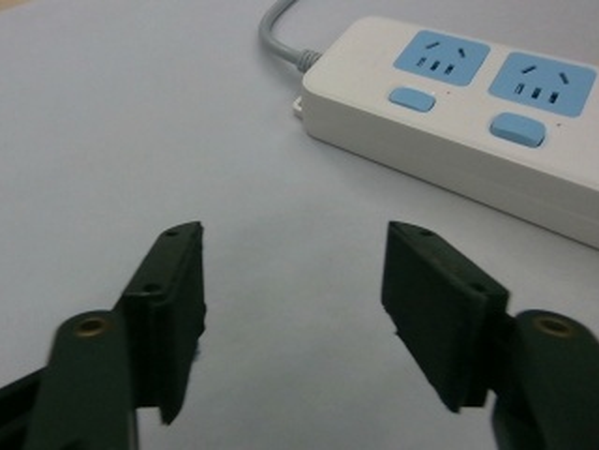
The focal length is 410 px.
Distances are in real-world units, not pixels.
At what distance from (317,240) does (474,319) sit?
10.3 centimetres

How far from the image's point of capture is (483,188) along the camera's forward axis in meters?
0.174

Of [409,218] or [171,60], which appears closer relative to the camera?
[409,218]

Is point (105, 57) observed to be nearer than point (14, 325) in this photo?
No

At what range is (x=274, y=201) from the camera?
185 millimetres

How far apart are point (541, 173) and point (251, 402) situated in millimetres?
132

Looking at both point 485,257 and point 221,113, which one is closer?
point 485,257

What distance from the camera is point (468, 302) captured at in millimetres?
73

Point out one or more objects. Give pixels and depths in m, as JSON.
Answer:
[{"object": "power strip", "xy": [504, 132], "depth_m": 0.164}]

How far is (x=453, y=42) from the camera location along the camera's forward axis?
0.204m

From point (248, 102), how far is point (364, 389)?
16.0cm

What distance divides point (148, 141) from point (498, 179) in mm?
166

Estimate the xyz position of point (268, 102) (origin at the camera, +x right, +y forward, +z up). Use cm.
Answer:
(-1.8, 22.5, 6.8)

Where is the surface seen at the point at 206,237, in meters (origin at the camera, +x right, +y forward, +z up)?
(-0.041, 0.175, -0.005)

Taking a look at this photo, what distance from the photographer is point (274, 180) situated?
19.3 centimetres

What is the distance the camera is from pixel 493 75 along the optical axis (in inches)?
7.44

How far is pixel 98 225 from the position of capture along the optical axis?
18.0cm

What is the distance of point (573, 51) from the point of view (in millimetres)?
244
